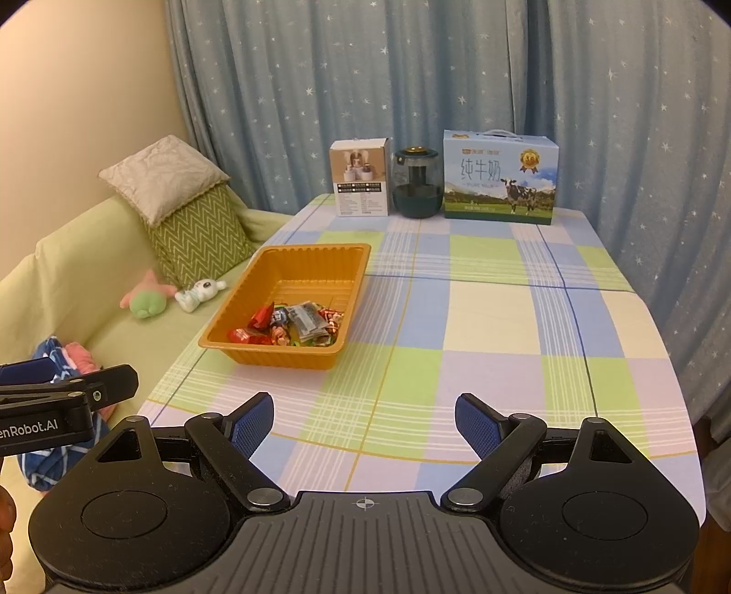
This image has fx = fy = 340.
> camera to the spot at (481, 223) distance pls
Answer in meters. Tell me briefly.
0.774 m from the camera.
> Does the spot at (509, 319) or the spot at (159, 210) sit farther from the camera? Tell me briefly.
The spot at (159, 210), it's more distant.
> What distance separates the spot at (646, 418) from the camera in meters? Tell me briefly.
Close to 0.329 m.
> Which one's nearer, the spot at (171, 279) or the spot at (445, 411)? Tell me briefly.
Closer: the spot at (445, 411)
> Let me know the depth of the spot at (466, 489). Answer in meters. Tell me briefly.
Approximately 0.059 m.
